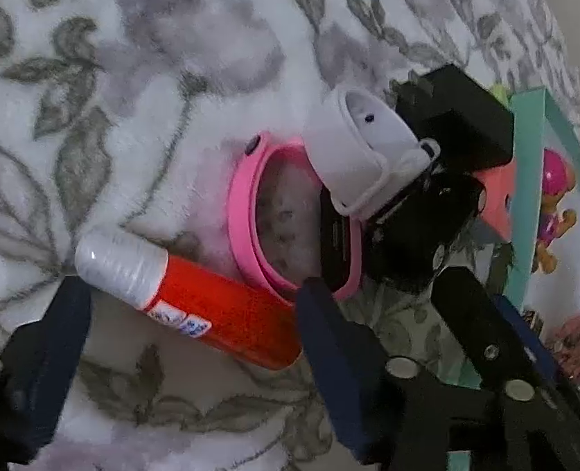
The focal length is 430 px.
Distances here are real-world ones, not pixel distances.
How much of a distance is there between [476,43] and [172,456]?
0.29 metres

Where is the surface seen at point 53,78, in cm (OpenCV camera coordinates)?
(-7.4, -4.9, 11.3)

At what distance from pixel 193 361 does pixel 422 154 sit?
10.4 cm

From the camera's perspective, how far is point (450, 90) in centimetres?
17.0

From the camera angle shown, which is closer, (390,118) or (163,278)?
(163,278)

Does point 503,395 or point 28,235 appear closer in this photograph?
point 503,395

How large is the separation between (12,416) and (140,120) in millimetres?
100

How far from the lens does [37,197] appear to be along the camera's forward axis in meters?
0.11

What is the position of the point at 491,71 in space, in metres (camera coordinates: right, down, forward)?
(0.149, -0.106, 0.262)

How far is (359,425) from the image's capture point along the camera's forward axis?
75 mm

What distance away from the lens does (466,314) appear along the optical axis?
0.15m

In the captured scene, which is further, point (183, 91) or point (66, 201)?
point (183, 91)

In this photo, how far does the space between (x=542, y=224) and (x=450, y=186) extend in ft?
0.35

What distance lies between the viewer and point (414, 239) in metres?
0.17

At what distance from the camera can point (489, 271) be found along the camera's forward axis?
0.820ft

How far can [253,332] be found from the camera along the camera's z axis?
0.13 m

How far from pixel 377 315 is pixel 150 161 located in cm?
12.1

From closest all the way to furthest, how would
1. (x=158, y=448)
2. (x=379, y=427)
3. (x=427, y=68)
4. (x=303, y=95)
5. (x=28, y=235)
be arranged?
(x=379, y=427) < (x=28, y=235) < (x=158, y=448) < (x=303, y=95) < (x=427, y=68)

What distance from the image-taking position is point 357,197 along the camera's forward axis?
13.8 cm

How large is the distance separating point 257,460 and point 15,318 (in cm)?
10.9

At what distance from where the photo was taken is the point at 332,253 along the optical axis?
16.3 cm

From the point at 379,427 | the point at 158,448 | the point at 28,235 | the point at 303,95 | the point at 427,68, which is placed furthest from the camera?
the point at 427,68

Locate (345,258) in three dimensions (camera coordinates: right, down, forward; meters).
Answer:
(0.021, 0.009, 0.158)
